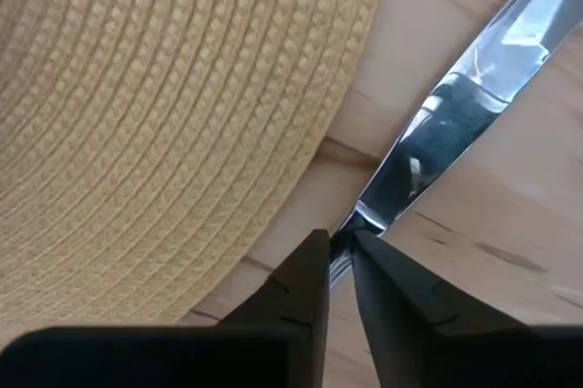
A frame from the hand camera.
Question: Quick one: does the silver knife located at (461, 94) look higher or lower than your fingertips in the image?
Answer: higher

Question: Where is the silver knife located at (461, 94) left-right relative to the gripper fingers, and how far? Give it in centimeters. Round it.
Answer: right by 3 cm

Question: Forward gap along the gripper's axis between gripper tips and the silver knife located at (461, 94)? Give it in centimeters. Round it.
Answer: 1 cm

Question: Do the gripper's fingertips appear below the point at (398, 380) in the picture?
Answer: no

